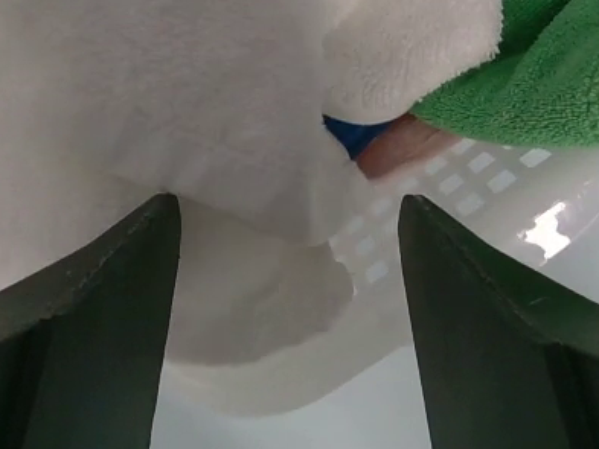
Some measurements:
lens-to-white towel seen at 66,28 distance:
148 mm
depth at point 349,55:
157 mm
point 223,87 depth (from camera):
151 mm
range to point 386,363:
272 mm
